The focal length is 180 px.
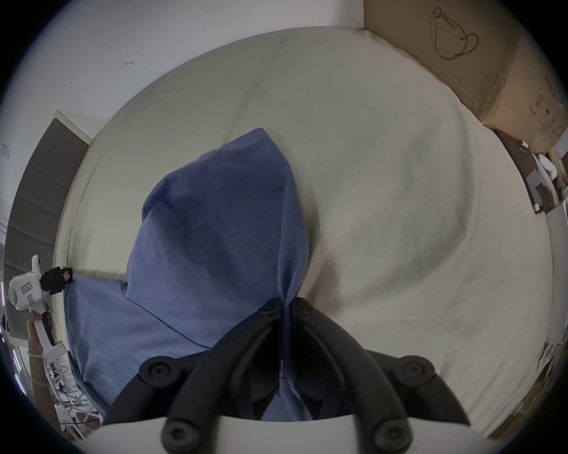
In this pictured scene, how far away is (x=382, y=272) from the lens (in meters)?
0.101

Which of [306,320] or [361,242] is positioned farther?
[361,242]

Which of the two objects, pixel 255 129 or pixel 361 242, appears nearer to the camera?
pixel 361 242

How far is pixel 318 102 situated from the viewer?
6.26 inches

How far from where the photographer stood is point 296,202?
125 millimetres

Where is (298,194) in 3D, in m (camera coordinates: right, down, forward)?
(0.011, -0.024, 0.129)

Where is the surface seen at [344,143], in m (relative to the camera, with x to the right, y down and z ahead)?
(0.053, -0.073, 0.136)

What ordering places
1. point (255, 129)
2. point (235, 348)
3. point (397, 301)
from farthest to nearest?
point (255, 129)
point (397, 301)
point (235, 348)

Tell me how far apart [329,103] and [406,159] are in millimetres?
102

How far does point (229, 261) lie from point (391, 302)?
0.123m

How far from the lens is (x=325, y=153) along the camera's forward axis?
0.136 metres

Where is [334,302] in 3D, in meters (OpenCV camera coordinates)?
(0.032, 0.048, 0.102)

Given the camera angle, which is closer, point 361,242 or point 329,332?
point 329,332

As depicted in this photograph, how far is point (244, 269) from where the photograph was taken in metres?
0.130

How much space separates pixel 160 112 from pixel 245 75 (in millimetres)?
182

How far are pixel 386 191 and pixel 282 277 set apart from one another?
100 mm

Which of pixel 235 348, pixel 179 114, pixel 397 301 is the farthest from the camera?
pixel 179 114

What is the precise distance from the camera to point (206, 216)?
14.7 cm

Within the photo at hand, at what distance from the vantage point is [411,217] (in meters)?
0.107

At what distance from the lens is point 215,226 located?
0.143m

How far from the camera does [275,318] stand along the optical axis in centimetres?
7.9

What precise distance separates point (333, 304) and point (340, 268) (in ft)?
0.079

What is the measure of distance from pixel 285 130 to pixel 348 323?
0.553 feet
